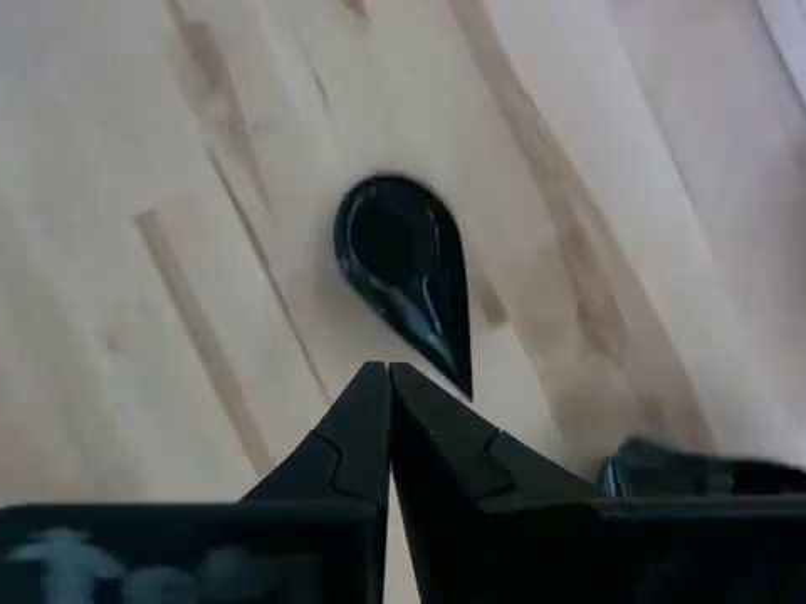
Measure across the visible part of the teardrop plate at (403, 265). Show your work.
Physical span ≈ 4.6 cm
Edge pixels: (384, 320), (461, 242)
Span in pixels = √((461 - 384)² + (320 - 242)²) = 110 px
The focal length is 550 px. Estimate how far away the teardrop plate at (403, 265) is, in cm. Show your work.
Distance from the camera = focal length · physical span / span in pixels = 550 · 4.6 / 110 = 23.0 cm
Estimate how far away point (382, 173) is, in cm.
23.4
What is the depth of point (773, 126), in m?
0.222
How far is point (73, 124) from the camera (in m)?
0.243
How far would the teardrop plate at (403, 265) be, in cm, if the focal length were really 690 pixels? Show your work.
Distance from the camera = focal length · physical span / span in pixels = 690 · 4.6 / 110 = 28.9 cm
